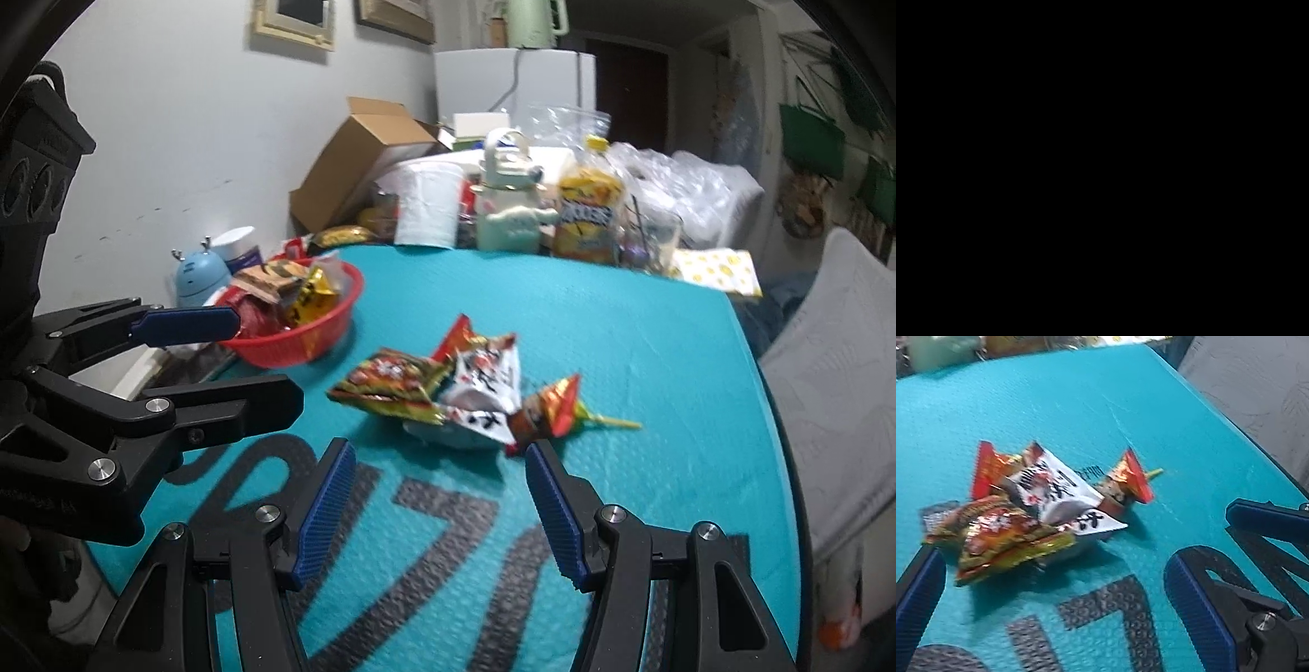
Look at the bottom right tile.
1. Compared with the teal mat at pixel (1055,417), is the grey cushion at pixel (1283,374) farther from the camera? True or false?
True
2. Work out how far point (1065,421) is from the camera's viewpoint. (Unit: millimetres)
Approx. 384 millimetres
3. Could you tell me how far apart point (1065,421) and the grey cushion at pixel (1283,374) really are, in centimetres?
Approx. 50 centimetres
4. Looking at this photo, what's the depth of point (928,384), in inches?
Approx. 14 inches
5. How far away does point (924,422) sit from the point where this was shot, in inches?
Approx. 13 inches
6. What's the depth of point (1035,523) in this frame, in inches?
Approx. 9 inches
